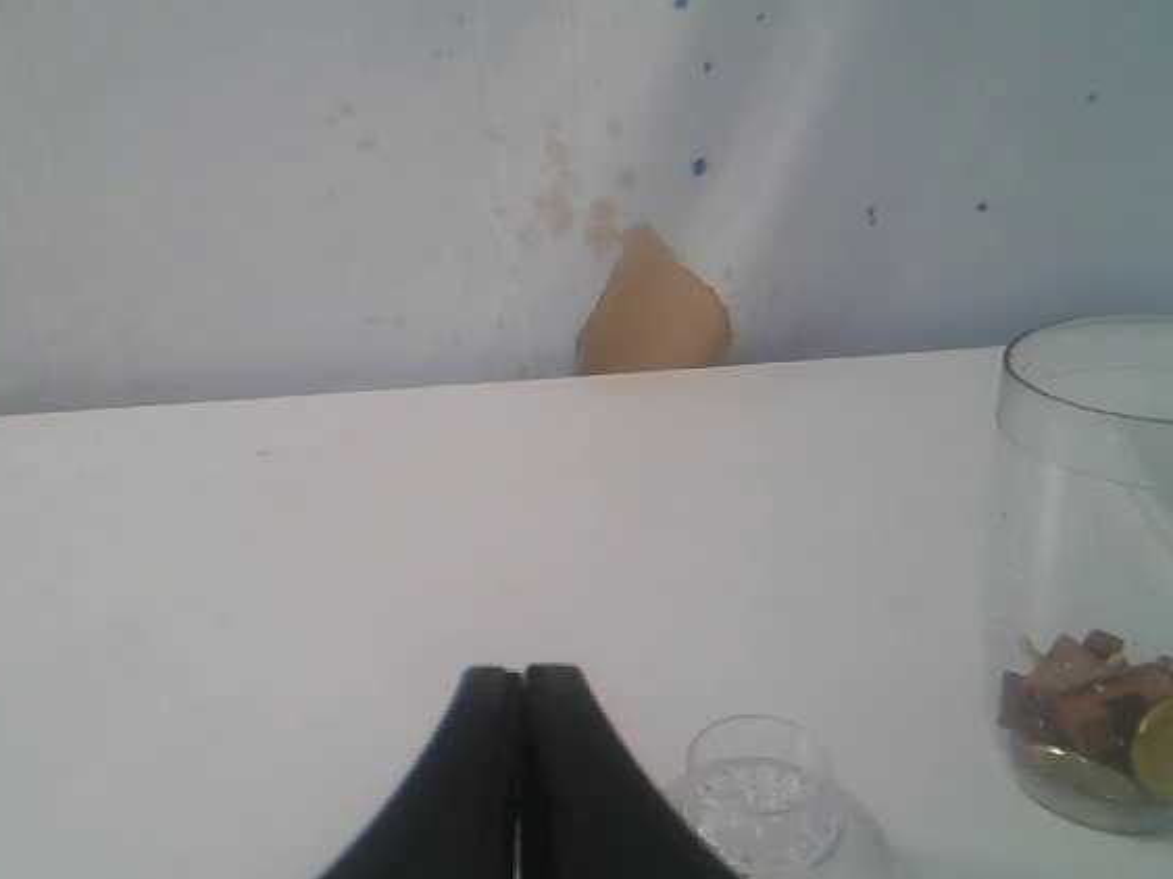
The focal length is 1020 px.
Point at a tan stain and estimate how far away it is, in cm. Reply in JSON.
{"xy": [657, 319], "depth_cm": 69.8}
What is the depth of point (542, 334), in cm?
70.9
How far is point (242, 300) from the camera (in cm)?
70.6
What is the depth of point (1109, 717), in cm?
31.4
